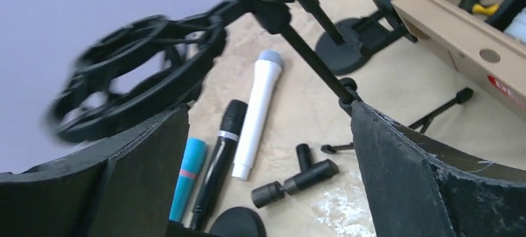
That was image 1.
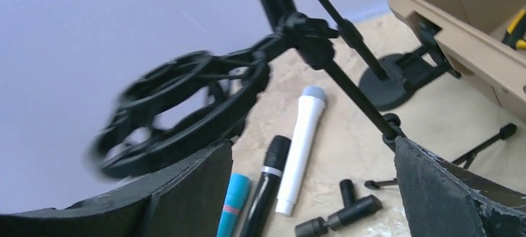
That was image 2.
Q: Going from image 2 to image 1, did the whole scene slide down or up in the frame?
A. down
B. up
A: B.
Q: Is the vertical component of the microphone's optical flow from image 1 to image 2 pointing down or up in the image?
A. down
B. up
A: A.
